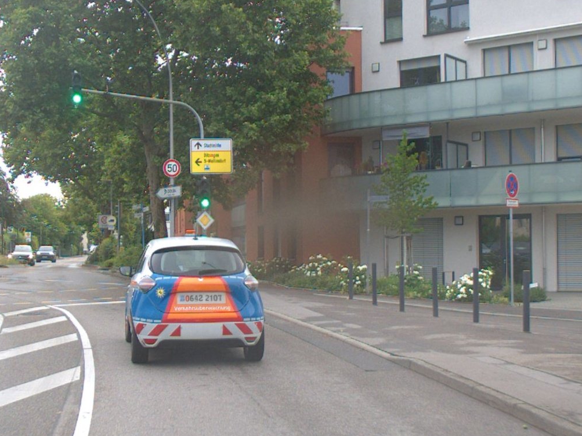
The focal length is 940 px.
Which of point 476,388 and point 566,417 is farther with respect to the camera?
point 476,388

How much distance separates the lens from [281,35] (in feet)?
107

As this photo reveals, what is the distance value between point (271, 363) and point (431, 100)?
23005 mm

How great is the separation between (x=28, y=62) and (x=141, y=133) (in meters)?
6.03

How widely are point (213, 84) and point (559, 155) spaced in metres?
13.4

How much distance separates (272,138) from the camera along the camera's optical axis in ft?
104

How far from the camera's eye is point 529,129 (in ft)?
110

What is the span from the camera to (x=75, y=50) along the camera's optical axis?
31.1m

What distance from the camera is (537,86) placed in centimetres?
3127

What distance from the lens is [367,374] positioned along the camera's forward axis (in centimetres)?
1086

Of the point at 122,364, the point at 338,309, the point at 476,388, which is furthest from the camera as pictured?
the point at 338,309

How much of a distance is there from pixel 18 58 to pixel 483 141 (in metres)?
16.6

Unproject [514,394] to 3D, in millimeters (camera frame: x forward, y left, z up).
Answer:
(8839, -2070, -1566)

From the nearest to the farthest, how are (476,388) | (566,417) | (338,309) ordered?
(566,417)
(476,388)
(338,309)

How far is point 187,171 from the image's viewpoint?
105 feet

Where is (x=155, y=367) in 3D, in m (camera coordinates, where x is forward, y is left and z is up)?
(11.21, 1.64, -1.73)

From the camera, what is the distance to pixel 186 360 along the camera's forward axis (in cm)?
1155

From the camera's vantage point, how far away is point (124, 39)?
3197cm

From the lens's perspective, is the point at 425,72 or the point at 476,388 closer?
the point at 476,388

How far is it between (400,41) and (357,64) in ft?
6.54

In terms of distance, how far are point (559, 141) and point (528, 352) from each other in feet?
72.6

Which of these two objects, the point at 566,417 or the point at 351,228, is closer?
the point at 566,417

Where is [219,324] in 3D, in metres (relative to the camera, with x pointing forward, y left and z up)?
(11.06, 0.85, -1.20)
